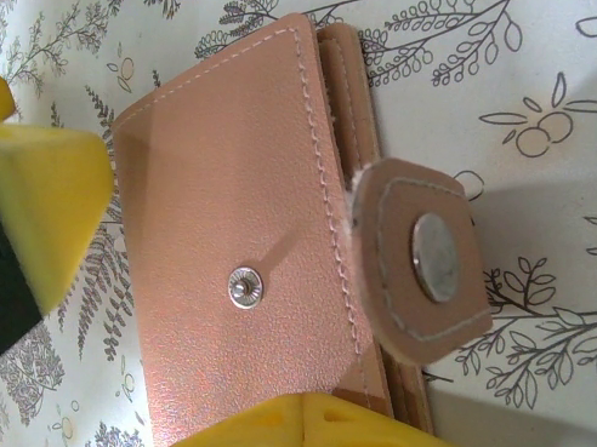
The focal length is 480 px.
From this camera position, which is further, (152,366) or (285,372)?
(152,366)

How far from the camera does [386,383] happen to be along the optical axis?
85mm

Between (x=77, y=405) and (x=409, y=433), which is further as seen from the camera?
(x=77, y=405)

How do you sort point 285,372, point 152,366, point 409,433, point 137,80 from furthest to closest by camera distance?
1. point 137,80
2. point 152,366
3. point 285,372
4. point 409,433

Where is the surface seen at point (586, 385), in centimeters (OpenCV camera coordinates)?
(4.5, 2.5, 7.3)

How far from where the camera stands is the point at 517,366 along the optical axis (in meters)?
0.079

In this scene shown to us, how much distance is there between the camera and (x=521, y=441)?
0.079 metres

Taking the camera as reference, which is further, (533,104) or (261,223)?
(261,223)

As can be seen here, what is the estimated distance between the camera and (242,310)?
0.333ft

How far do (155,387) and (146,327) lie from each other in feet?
0.051

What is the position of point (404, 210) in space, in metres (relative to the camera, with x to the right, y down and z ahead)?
(0.014, -0.002, 0.062)

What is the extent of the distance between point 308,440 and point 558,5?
0.078 metres

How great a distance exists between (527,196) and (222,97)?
0.065 metres

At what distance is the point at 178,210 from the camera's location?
114 mm

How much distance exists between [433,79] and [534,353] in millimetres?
52

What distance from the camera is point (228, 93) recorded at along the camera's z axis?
0.104 metres

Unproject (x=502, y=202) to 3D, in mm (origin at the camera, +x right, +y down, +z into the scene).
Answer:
(35, -3, 81)

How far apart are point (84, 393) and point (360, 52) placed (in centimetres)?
16.2

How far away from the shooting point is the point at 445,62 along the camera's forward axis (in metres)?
0.087

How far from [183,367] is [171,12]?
0.332ft

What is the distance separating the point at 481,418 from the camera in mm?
83

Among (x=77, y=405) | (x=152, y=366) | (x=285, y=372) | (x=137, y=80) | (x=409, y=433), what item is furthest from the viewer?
(x=77, y=405)

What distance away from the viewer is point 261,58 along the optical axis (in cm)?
9.9
